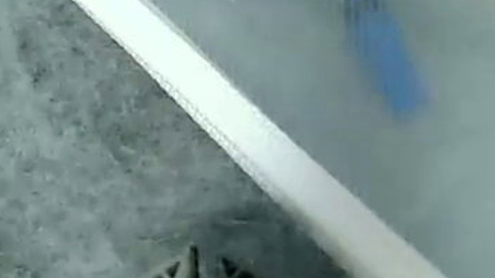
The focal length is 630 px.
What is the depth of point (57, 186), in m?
0.168
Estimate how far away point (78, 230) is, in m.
0.165
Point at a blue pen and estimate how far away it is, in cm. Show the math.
Pixel: (373, 27)
Opposite edges: (354, 43), (398, 21)
Apparent span = √((398 − 354)² + (43 − 21)²) = 49 px
Actual span ≈ 1.3 cm
Depth = focal length × actual span / apparent span = 630 × 1.3 / 49 = 16.7 cm
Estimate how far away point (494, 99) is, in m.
0.153
